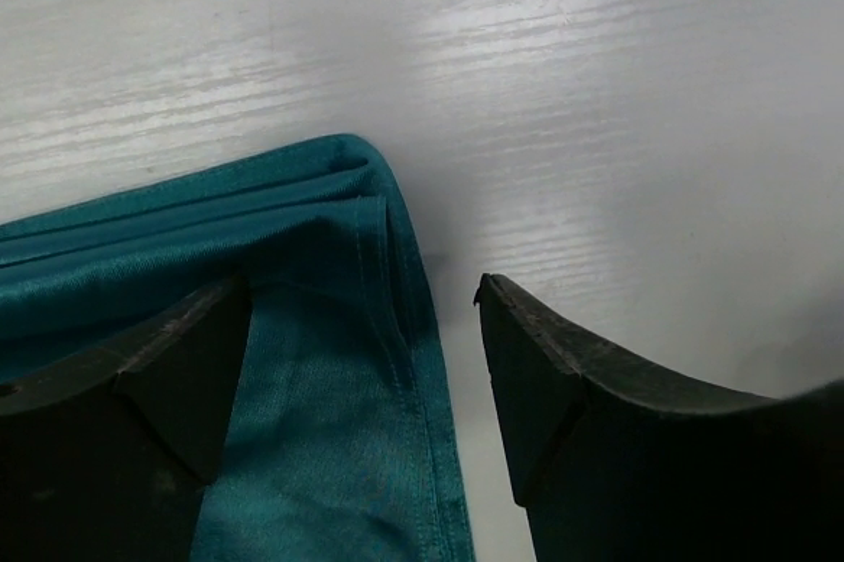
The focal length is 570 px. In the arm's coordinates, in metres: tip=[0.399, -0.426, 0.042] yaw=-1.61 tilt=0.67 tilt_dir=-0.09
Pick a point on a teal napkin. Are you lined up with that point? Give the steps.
Teal napkin: pixel (341, 467)
Spot straight below the gripper: (363, 273)
Gap right in the picture ≈ -0.009 m
Gap up in the picture ≈ -0.072 m
Picture right, in the arm's axes = (cos(yaw), sin(yaw)) = (cos(-1.61), sin(-1.61)) = (-0.039, -0.999)
Picture up, in the arm's axes = (-sin(yaw), cos(yaw)) = (0.999, -0.039)
Move = gap right × picture right + gap up × picture up = -0.009 × (-0.039, -0.999) + (-0.072) × (0.999, -0.039) = (-0.072, 0.012) m
New position = tip + move = (0.399, -0.426) + (-0.072, 0.012) = (0.327, -0.414) m
Distance to move = √((-0.072)² + 0.012²) = 0.073 m
Lined up (within 0.02 m)? 0.073 ≥ 0.02, so no
